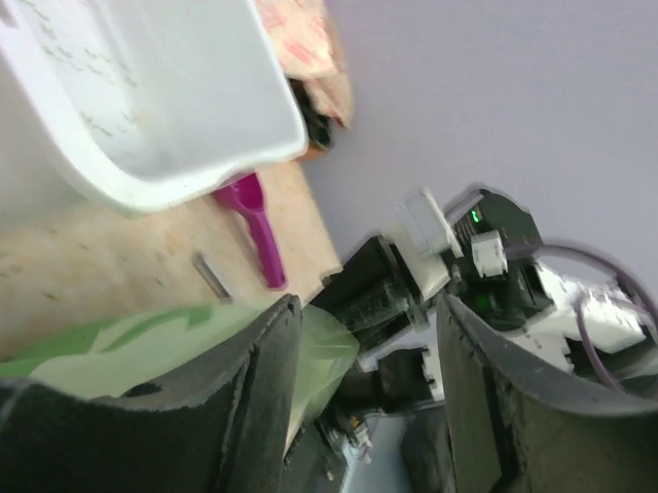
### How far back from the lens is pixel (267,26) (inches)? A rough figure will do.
It's 22 in away.

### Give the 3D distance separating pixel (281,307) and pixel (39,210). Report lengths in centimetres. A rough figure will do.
I'd say 20 cm.

